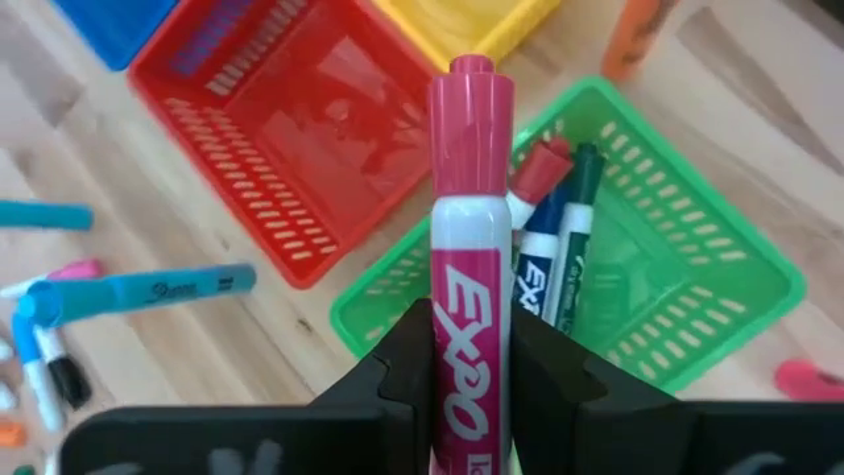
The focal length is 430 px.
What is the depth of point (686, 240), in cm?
18.9
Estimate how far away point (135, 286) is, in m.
0.185
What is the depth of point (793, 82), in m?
0.199
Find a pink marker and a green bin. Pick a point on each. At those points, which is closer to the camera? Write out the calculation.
Pink marker: at (470, 98), depth ≈ 7.8 cm
Green bin: at (690, 285), depth ≈ 20.0 cm
Depths: 7.8 < 20.0
Answer: pink marker
